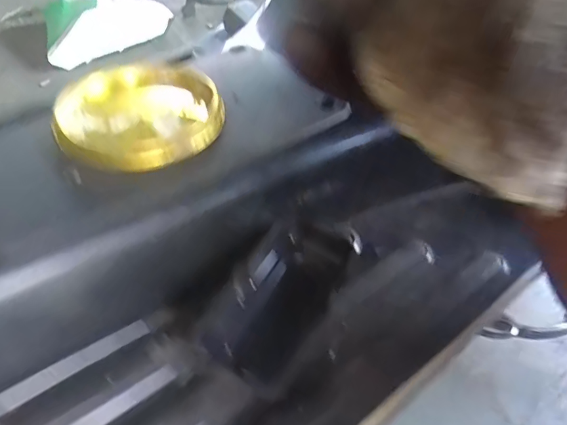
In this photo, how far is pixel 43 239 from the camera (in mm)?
226

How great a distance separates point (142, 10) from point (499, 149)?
5.187 ft

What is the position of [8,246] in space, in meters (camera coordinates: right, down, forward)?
(-0.133, 0.016, 0.220)

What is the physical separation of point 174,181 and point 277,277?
8.3 cm

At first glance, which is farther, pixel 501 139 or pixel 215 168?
pixel 215 168

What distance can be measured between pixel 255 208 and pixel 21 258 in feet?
0.41

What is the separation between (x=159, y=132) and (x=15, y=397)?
0.524ft

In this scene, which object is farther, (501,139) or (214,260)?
(214,260)

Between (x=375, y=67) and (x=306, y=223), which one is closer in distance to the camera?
(x=375, y=67)

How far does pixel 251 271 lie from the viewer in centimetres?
27.0

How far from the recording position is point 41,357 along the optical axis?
230 millimetres

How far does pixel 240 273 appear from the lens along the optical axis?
26.9 cm

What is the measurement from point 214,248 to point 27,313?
0.327 ft

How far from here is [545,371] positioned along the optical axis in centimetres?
67.7

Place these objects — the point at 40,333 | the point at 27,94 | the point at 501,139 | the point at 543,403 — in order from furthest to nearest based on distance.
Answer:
the point at 27,94 → the point at 543,403 → the point at 40,333 → the point at 501,139

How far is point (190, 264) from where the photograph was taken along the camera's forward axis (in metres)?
0.26

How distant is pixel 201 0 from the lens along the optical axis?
1.66m

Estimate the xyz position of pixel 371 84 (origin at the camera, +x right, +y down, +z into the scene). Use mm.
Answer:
(24, -35, 126)

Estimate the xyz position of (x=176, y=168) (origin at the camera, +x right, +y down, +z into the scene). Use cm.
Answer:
(-6.1, -2.5, 26.1)

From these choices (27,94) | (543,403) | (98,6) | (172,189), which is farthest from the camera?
(98,6)

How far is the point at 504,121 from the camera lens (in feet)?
0.40

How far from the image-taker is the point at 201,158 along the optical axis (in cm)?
26.9

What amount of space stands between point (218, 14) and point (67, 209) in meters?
1.59
